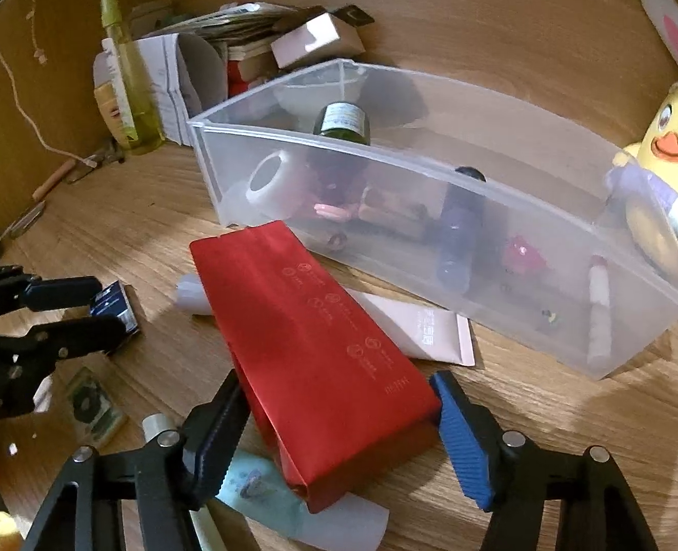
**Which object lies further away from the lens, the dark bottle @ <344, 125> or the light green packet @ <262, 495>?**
the dark bottle

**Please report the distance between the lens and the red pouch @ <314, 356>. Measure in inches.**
approximately 4.0 in

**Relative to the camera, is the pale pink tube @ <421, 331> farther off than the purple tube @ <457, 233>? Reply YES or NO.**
YES

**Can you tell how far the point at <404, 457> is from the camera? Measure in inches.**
approximately 3.9 in

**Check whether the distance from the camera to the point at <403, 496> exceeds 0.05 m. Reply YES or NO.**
YES

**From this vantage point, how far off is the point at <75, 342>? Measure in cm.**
approximately 10.7 cm

